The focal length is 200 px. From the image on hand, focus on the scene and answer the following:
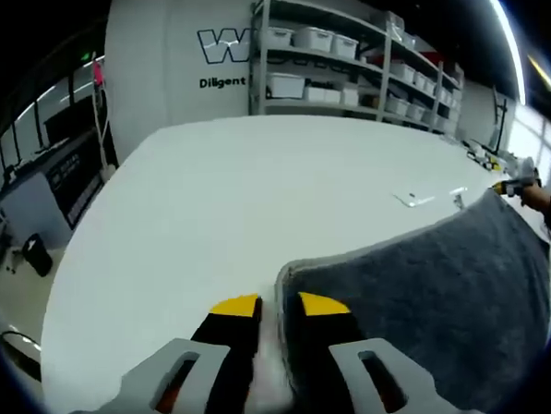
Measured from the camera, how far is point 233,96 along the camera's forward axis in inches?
78.87

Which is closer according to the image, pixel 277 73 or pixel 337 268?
pixel 337 268

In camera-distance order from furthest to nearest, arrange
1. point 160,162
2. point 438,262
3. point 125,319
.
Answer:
point 160,162 > point 438,262 > point 125,319

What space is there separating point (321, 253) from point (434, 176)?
0.36 metres

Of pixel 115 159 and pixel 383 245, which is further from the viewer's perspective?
pixel 115 159

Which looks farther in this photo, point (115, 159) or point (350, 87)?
point (350, 87)

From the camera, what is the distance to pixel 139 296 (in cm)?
11.1

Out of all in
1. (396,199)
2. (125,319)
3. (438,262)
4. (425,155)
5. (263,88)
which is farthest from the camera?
(263,88)

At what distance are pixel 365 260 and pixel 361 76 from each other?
10.132 feet

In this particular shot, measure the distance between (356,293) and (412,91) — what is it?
4.03 meters

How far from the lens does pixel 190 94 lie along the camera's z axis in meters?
1.81

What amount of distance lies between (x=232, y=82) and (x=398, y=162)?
218.4 centimetres

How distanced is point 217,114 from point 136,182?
2149mm

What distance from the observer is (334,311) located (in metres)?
0.09

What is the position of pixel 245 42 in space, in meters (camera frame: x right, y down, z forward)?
(-0.340, -1.891, 1.649)

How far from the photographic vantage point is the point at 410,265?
5.32 inches

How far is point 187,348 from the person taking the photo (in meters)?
0.05

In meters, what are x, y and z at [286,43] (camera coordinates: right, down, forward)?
(0.108, -1.595, 1.421)

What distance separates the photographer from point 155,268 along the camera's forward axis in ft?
0.44

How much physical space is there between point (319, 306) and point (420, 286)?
99mm

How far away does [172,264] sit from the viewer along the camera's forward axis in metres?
0.14

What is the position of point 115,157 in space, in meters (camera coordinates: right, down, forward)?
(-1.868, -0.584, 1.669)

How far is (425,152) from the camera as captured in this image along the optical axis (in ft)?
1.61
